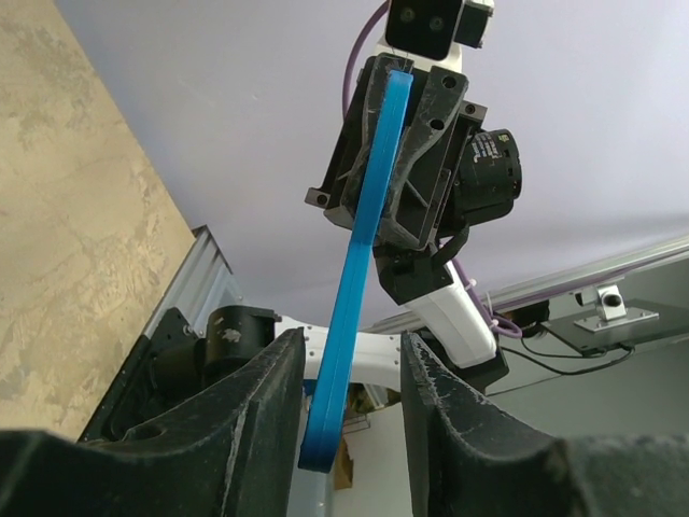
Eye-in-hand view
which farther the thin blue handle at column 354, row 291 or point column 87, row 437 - point column 87, row 437
